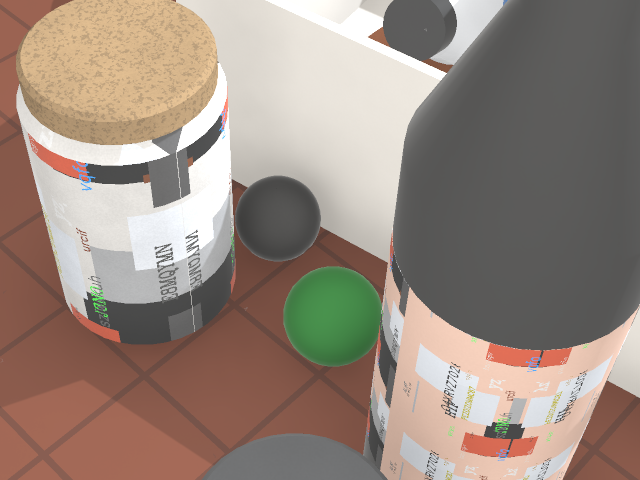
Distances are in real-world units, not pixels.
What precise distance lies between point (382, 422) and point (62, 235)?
0.149m

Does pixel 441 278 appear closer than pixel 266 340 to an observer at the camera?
Yes

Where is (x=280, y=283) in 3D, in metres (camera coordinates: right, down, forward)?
(-0.018, 0.020, 0.487)

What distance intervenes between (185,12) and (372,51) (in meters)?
0.074

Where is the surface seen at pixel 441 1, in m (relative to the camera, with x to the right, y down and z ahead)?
(0.053, -0.104, 0.456)

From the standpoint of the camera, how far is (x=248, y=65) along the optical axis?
0.463 metres

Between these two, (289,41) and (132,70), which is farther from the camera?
(289,41)

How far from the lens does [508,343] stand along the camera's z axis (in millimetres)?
285

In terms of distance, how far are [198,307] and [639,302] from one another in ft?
0.694

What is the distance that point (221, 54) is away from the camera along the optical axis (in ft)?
1.539

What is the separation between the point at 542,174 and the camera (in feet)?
0.814

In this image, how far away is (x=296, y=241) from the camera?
0.472 metres

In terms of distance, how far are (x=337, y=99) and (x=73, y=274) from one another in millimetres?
132

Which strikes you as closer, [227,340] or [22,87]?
[22,87]

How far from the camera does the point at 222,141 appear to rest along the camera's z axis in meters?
0.400

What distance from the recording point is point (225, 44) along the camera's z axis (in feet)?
1.519

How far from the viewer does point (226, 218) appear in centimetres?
43.4

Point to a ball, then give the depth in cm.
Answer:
[278, 218], 46.6 cm
